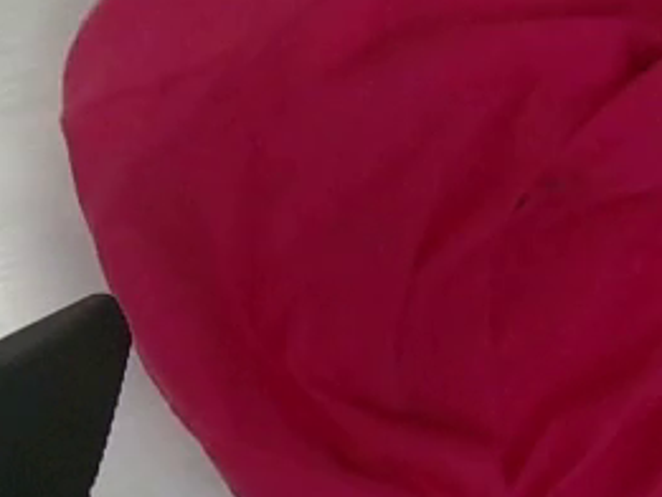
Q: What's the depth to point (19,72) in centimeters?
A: The camera is 34.6 centimetres from point (19,72).
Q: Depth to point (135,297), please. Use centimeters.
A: Maybe 33.8 centimetres.
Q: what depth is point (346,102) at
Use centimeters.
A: Depth: 34.8 centimetres.
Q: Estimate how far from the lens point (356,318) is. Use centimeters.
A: Roughly 34.9 centimetres.
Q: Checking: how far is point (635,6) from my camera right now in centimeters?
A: It's 38.2 centimetres away.
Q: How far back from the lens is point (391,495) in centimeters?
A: I'd say 33.9 centimetres.
